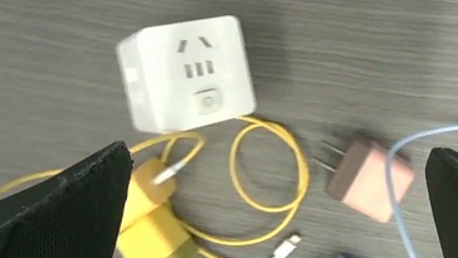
width check, the white plug at (185, 72) vs 31 millimeters: is it wider
A) Yes
B) No
Answer:
A) Yes
